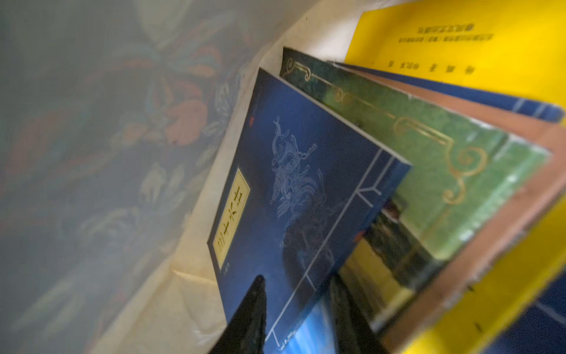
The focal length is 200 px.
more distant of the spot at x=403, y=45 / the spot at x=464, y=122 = the spot at x=403, y=45
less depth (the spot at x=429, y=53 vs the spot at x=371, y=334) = the spot at x=371, y=334
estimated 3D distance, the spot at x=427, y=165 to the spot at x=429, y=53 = 5.8 centimeters
